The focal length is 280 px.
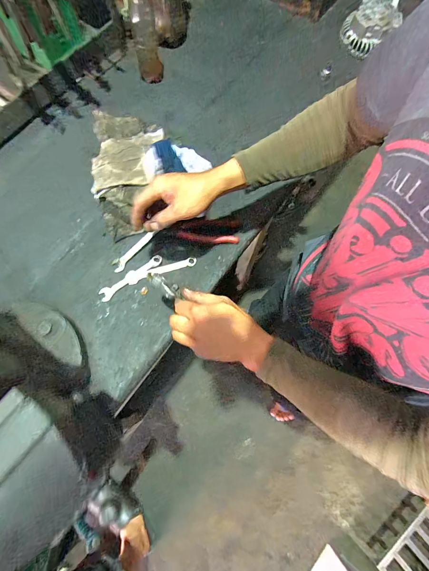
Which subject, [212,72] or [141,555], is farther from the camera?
[141,555]

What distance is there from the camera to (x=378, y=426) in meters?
0.303

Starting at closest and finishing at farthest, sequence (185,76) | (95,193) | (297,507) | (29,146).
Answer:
(95,193) < (29,146) < (185,76) < (297,507)

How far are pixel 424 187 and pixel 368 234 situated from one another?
0.065m

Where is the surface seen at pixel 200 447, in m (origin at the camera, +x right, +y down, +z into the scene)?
(-0.064, 0.746, 1.276)

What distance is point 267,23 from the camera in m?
0.749

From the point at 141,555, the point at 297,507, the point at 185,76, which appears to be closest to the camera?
the point at 185,76

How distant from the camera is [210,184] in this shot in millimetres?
409

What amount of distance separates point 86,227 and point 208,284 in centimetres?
29.9

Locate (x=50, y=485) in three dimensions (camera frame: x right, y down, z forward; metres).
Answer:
(-0.164, 0.201, 0.278)

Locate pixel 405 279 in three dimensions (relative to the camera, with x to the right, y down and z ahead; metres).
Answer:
(0.157, -0.005, 0.228)

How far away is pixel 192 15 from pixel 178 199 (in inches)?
27.16

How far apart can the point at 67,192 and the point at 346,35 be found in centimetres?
82.3

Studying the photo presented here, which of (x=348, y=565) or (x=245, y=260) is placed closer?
(x=245, y=260)

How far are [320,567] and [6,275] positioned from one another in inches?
65.64

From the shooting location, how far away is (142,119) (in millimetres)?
672

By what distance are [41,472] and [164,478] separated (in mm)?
1149

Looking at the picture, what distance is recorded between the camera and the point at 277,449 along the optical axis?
129.4cm

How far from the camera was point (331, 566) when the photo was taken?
1217 millimetres

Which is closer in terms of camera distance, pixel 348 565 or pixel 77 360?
pixel 77 360

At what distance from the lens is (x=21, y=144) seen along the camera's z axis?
0.664 metres

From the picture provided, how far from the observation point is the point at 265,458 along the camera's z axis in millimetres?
1281

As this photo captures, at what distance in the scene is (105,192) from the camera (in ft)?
1.930
